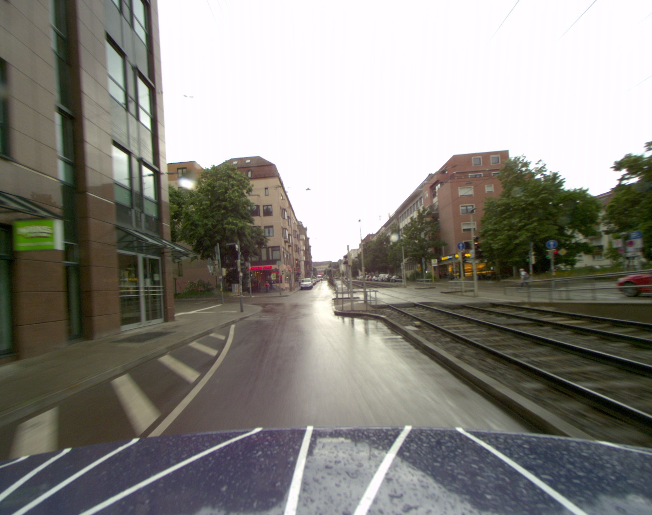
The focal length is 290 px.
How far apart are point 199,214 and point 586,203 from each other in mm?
45382

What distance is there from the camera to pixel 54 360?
5.69 m

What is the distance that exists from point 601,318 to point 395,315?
706cm

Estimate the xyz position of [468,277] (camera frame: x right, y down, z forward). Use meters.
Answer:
(22.71, 3.42, 47.89)

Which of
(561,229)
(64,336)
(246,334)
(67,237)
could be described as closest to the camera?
(64,336)

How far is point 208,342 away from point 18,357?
399cm

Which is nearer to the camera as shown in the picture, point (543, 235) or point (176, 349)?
point (176, 349)

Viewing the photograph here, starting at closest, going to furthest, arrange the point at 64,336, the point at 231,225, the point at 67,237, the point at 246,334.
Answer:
the point at 64,336 → the point at 67,237 → the point at 246,334 → the point at 231,225

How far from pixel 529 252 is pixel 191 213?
1471 inches

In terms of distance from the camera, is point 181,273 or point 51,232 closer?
point 51,232

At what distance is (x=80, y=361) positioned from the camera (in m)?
5.70

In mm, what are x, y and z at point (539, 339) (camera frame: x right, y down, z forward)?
(5726, 2248, 8019)

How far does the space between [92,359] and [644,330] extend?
45.7ft

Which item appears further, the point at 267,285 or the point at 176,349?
the point at 267,285

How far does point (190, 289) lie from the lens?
109ft

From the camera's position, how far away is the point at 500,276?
3850 cm

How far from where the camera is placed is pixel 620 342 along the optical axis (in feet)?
24.4

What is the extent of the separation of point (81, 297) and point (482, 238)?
3931cm

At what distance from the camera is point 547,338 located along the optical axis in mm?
8152

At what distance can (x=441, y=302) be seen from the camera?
59.9ft

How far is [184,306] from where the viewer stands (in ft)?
71.6

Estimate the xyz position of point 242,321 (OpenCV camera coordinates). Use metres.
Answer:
(-3.75, 2.86, 12.54)

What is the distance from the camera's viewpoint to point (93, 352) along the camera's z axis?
6434 mm
